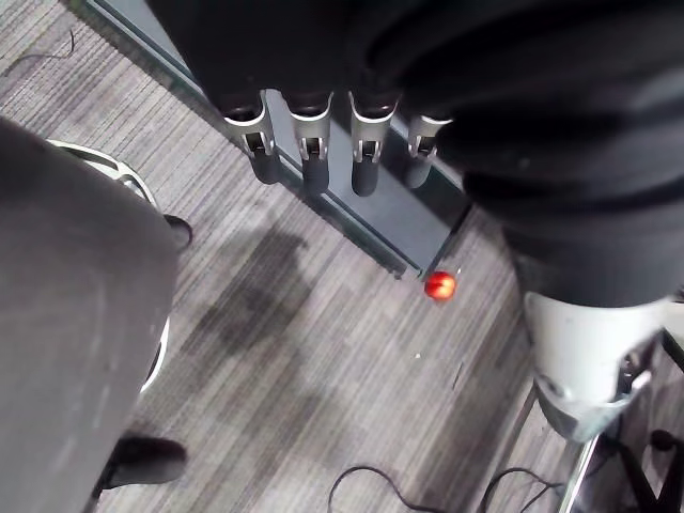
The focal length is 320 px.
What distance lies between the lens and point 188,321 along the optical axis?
54.3 centimetres

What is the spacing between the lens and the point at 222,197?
559 millimetres

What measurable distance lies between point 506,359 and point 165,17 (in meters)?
0.85

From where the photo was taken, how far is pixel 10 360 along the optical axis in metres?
0.12

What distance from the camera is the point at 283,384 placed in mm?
593

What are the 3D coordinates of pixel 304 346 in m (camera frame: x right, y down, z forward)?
(-0.090, 0.151, 0.605)

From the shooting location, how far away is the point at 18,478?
0.384ft

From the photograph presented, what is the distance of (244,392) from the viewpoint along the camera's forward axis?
57.1cm

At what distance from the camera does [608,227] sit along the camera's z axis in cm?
6.2

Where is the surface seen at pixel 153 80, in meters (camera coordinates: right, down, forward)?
(-0.320, -0.297, 0.521)

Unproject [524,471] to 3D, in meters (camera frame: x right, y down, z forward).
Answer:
(0.414, 0.497, 0.784)

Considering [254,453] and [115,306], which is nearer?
[115,306]

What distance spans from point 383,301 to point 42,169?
0.57 metres

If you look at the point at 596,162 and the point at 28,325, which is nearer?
the point at 596,162

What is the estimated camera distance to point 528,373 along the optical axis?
2.584 ft

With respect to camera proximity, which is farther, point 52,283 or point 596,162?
point 52,283

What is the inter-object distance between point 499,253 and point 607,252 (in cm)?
74.9

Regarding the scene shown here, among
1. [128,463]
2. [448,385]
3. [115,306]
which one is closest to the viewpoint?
[115,306]

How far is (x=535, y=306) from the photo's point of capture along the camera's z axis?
0.09 meters

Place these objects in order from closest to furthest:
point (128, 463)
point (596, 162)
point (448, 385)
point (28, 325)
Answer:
point (596, 162) → point (28, 325) → point (128, 463) → point (448, 385)

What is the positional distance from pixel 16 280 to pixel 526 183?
168 mm

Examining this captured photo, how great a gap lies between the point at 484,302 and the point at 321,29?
75.8 cm

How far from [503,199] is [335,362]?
593mm
